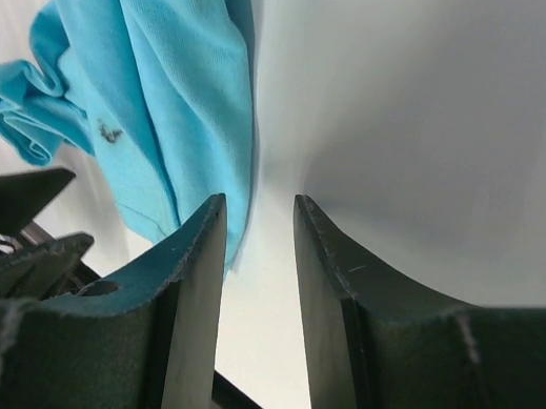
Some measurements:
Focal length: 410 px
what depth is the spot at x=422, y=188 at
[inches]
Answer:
4.8 in
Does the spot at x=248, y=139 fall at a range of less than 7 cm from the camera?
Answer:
no
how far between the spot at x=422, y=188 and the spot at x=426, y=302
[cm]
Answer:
5.9 cm
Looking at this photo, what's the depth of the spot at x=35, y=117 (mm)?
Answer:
179 mm
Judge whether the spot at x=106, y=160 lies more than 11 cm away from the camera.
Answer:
yes
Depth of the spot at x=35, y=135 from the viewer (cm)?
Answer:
19.1 cm
